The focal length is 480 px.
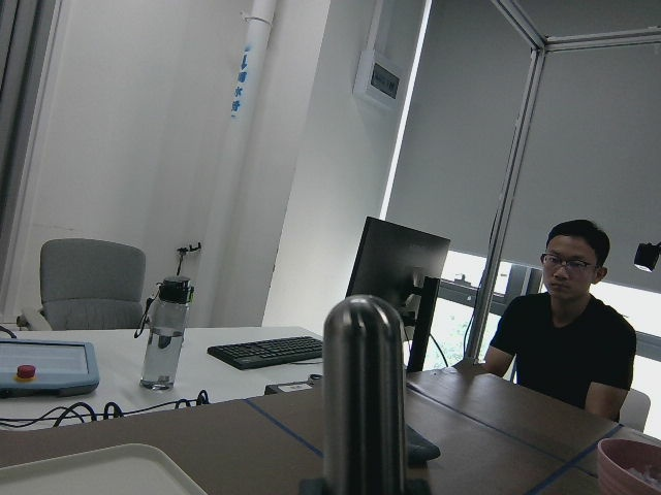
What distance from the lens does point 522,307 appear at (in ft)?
5.610

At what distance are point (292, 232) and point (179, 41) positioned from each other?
1214 mm

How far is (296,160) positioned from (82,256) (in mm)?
1080

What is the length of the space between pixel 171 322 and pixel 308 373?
0.460 meters

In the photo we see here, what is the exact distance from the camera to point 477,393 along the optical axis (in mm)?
1110

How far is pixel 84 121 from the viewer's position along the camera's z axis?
2.335 meters

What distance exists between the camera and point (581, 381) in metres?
1.498

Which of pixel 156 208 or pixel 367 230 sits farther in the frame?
pixel 156 208

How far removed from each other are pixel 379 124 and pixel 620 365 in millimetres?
1885

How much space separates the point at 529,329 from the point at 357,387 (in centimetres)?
169.8

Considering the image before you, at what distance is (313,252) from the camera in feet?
8.729

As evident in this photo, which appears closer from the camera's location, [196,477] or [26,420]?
[196,477]

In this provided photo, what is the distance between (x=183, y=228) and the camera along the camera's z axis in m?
2.846

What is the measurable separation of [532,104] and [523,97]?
0.034m

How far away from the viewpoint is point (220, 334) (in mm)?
1506

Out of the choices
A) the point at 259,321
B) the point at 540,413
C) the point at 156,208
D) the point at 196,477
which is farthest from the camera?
the point at 156,208

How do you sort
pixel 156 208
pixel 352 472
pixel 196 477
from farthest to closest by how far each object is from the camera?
pixel 156 208
pixel 196 477
pixel 352 472

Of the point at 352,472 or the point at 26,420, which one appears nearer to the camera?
the point at 352,472

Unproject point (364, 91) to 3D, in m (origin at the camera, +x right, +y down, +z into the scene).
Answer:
(0.181, -0.871, 2.628)

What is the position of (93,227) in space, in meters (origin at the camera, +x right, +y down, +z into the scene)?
(-1.219, -0.118, 2.466)

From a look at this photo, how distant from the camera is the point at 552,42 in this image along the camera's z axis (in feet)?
4.263

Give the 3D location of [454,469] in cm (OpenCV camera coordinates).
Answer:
(18.0, 32.0, 69.8)

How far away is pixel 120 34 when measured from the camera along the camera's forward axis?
237.5cm
